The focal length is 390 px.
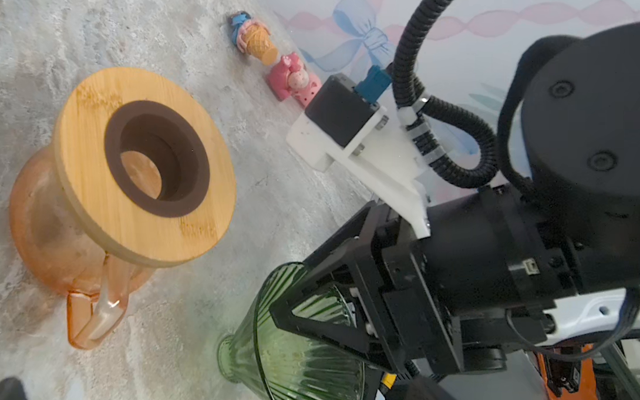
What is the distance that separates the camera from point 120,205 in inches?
6.23

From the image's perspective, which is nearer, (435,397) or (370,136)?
(435,397)

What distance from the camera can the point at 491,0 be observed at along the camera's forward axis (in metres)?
0.533

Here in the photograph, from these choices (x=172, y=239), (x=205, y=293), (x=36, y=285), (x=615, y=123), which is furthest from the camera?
(x=205, y=293)

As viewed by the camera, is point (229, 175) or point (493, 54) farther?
point (493, 54)

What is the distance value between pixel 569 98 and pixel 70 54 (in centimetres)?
30.7

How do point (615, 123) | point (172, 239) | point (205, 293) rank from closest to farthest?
point (615, 123) < point (172, 239) < point (205, 293)

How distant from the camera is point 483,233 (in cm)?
22.3

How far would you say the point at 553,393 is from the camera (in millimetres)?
770

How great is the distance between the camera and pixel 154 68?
33.4 cm

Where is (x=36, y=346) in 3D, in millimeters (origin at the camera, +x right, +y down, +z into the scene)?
(-157, 78, 194)

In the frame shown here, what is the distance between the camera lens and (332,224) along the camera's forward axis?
46.8cm

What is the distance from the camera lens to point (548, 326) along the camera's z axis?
32.9 centimetres

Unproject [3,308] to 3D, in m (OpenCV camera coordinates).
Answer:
(-0.173, 0.057, 0.186)

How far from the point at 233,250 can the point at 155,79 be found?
6.75 inches

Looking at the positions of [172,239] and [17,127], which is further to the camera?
[17,127]

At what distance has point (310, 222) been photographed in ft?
1.433

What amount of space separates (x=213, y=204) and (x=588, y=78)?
0.157 meters

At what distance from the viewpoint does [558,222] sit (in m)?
0.196

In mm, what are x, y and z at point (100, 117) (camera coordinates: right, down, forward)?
(-102, -36, 164)

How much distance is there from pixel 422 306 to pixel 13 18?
321 mm

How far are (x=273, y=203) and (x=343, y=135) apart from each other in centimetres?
18.8

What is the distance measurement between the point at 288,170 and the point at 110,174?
287mm
